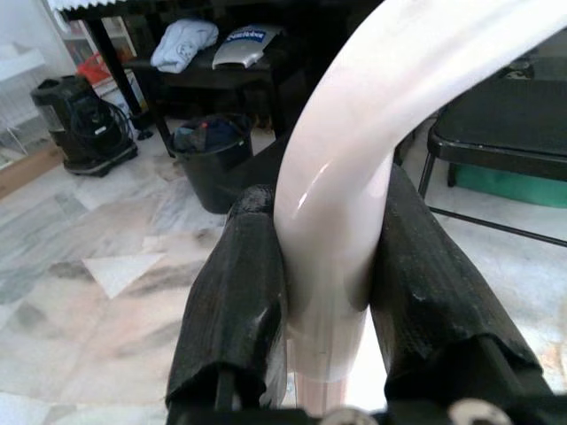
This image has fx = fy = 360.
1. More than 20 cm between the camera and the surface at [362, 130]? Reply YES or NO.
NO.
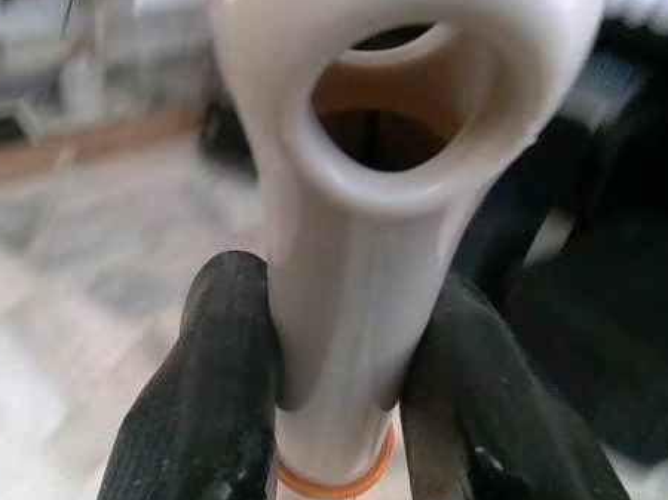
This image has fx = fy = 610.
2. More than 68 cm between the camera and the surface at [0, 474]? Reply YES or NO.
YES.
